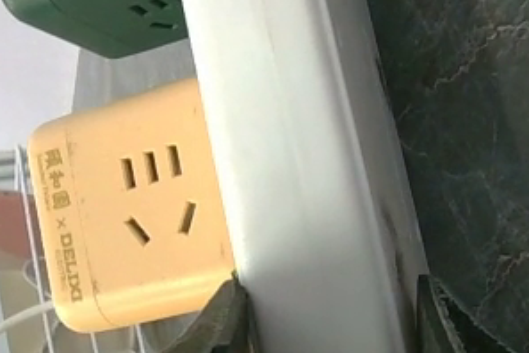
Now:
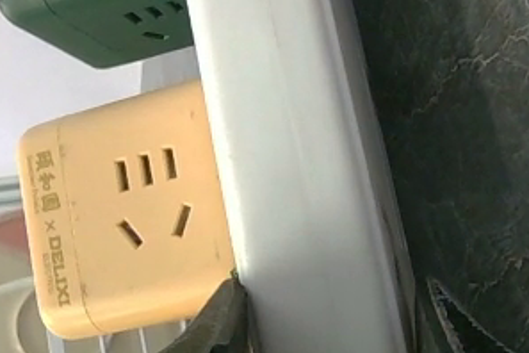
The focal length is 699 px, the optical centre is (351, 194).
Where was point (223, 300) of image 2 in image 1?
on the gripper
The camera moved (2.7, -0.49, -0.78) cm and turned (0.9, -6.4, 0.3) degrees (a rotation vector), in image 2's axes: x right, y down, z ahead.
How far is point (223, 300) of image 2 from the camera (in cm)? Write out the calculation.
In image 1: it moves with the camera, so can't triangulate
Estimated depth: about 12.3 cm
